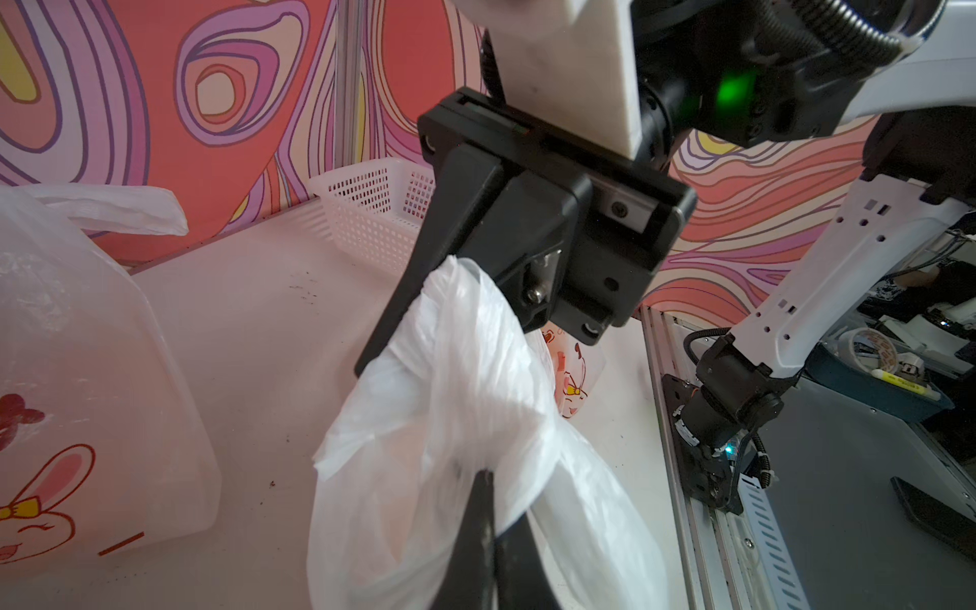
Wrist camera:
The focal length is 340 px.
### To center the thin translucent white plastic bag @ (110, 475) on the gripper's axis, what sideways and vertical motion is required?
9.5 in to the left; 4.1 in down

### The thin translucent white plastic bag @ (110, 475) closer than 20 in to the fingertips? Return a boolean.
True

